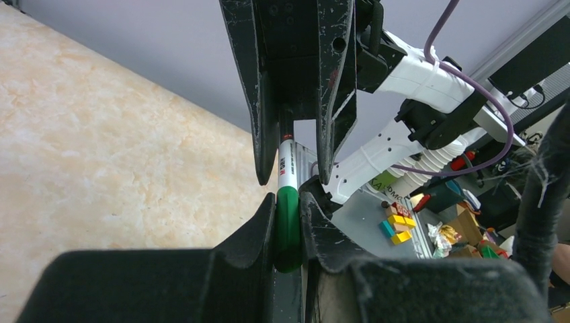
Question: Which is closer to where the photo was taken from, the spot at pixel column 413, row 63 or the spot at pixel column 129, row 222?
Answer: The spot at pixel column 413, row 63.

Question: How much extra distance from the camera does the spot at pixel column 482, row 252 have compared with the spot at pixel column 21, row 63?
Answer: Approx. 201.3 centimetres.

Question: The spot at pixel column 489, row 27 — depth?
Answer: Approx. 68.1 centimetres.

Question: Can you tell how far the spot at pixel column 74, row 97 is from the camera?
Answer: Approx. 56.5 centimetres.

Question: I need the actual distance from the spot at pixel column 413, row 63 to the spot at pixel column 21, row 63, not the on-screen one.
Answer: Approx. 68.9 centimetres.

